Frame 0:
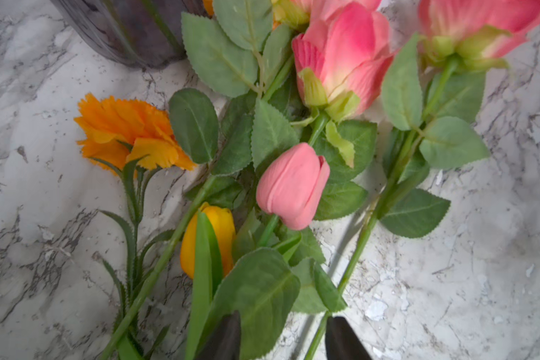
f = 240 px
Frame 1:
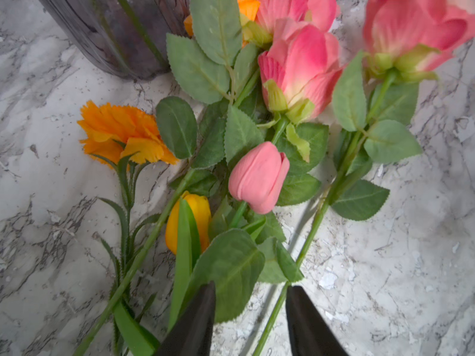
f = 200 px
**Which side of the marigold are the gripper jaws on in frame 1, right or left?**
right

